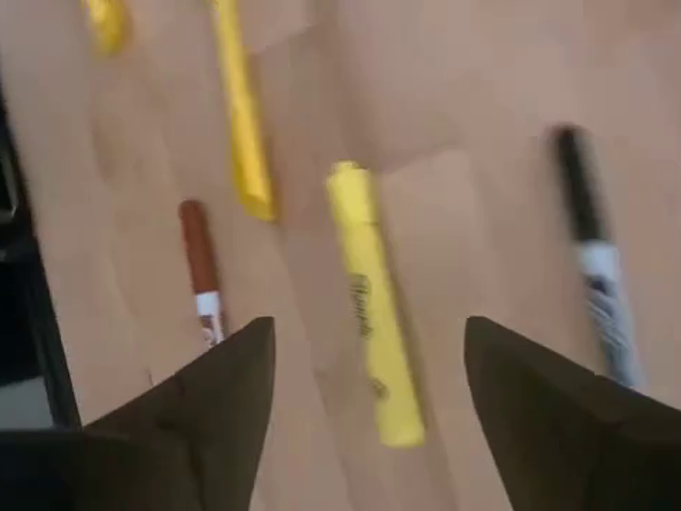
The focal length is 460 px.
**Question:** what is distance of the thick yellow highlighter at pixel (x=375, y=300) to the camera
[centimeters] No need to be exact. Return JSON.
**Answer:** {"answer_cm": 19}

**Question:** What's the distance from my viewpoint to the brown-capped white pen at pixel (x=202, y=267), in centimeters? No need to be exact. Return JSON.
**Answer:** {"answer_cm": 22}

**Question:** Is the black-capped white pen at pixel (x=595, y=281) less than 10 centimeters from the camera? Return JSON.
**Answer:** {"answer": false}

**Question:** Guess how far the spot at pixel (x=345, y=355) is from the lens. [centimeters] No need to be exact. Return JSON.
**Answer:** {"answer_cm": 21}

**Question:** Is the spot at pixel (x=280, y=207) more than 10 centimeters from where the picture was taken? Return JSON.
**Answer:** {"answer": true}

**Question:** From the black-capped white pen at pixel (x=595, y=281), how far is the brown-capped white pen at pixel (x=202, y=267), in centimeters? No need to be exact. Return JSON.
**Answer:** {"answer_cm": 17}

